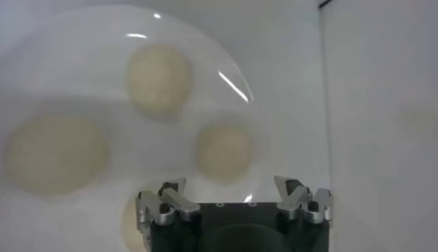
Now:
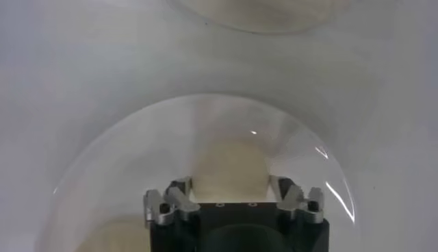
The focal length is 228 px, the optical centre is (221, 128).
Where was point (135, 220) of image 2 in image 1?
[73, 122]
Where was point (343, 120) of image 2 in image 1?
[237, 49]
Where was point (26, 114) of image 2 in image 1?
out of view
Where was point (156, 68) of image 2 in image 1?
out of view
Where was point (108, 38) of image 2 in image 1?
out of view
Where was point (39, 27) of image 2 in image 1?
out of view
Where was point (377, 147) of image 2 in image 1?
[262, 69]
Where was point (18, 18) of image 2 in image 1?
out of view
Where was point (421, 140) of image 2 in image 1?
[287, 66]
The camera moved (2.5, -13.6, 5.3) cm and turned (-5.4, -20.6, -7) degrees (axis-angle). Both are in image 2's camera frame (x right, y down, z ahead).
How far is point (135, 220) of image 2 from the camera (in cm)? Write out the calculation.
Same point in image 1: (73, 122)
Lens distortion: small
Corrected for the turn = (73, 122) rotated by (5.4, 20.6, 7) degrees = (173, 92)
Shift in y = 92 - 220 = -128 px
Pixels from centre = 92 - 128 = -36 px
Depth = (focal length · move down - pixels from centre · move ahead) / shift = (228 · (-13.6) - (-36) · 5.3) / (-128) = (-3100.8 - (-190.8)) / (-128) = -2910 / (-128) = 22.7 cm
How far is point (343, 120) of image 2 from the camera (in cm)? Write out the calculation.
Same point in image 1: (237, 49)
Lens distortion: small
Corrected for the turn = (237, 49) rotated by (5.4, 20.6, 7) degrees = (341, 22)
Shift in y = 22 - 120 = -98 px
Pixels from centre = 22 - 128 = -106 px
Depth = (focal length · move down - pixels from centre · move ahead) / shift = (228 · (-13.6) - (-106) · 5.3) / (-98) = (-3100.8 - (-561.8)) / (-98) = -2539 / (-98) = 25.9 cm
